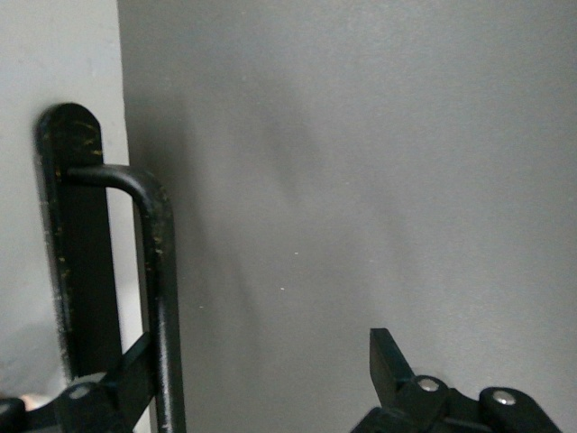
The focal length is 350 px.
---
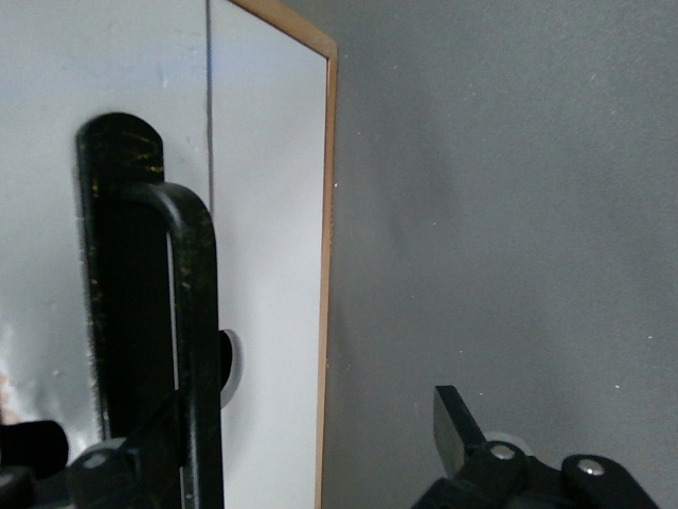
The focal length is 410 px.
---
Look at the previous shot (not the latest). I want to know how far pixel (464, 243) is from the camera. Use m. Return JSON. {"value_m": 0.259}
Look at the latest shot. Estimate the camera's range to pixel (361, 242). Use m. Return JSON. {"value_m": 0.276}
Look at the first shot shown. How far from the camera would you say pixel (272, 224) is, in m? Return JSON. {"value_m": 0.277}
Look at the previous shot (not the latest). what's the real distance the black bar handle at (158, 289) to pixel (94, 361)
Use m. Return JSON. {"value_m": 0.053}
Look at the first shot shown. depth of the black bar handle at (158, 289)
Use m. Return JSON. {"value_m": 0.128}
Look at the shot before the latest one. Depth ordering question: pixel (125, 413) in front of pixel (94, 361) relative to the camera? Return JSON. {"value": true}
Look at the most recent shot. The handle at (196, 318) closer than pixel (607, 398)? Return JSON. {"value": true}
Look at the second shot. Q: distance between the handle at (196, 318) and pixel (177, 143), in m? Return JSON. {"value_m": 0.070}
